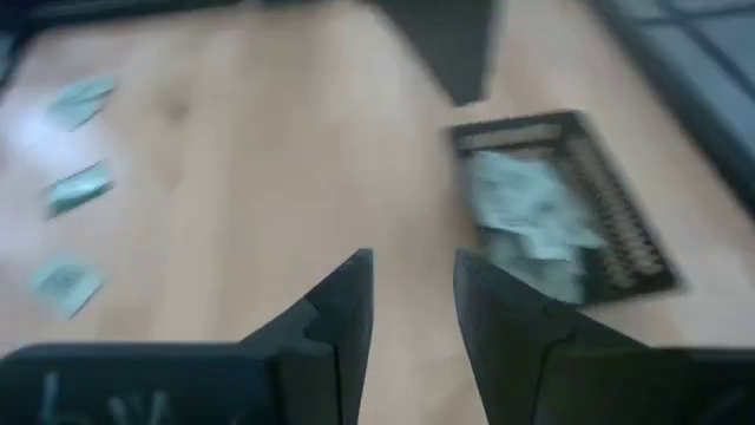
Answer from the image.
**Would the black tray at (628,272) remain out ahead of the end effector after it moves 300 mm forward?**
No.

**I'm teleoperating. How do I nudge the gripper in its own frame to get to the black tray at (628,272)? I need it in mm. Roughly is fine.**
Right by 165 mm, down by 76 mm, forward by 139 mm.

